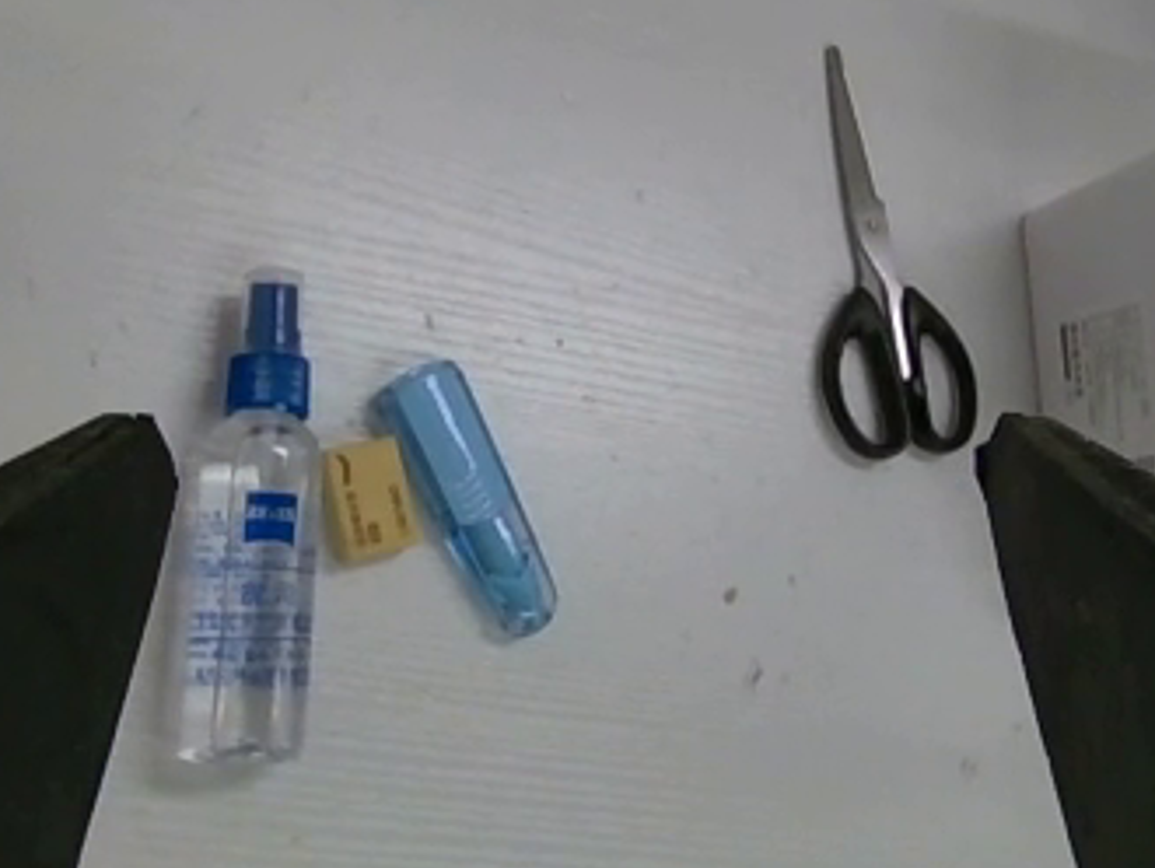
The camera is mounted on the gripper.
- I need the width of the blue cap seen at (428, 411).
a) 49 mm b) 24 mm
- b
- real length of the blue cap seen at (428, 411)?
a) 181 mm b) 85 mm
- b
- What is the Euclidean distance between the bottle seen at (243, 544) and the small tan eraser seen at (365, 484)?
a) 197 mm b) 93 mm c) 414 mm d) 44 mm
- d
